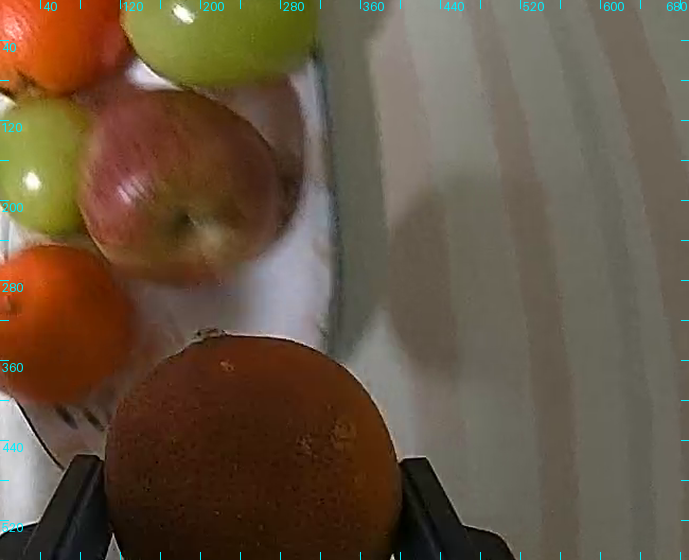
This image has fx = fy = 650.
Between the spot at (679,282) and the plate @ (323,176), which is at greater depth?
The plate @ (323,176)
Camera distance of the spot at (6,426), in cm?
28.2 cm
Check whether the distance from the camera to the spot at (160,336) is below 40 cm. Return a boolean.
True
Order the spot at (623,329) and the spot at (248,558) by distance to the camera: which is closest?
The spot at (248,558)
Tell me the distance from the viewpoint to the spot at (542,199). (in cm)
19.7 cm
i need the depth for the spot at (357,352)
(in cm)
21.5 cm
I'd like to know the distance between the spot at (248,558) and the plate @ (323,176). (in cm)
13.7 cm
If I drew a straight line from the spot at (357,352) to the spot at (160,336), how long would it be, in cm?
7.8 cm
